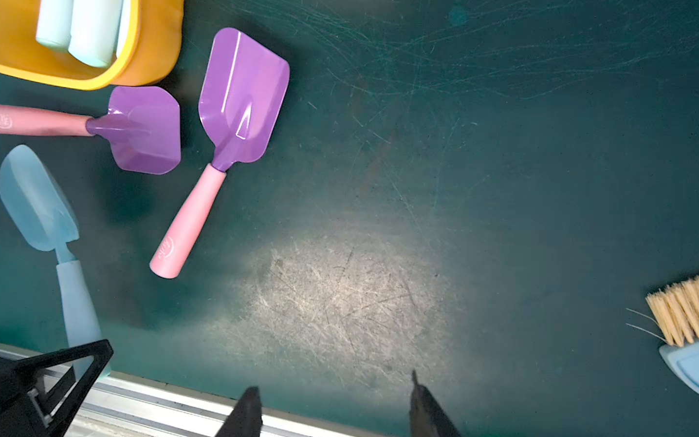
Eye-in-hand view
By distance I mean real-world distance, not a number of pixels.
est. distance pixel [493, 334] to pixel [11, 158]: 41.0 cm.
viewer distance to pixel [204, 179]: 27.4 cm.
pixel [501, 199] vs pixel [87, 411] closest: Pixel [501, 199].
sensor-to-pixel [356, 62] distance: 25.5 cm.
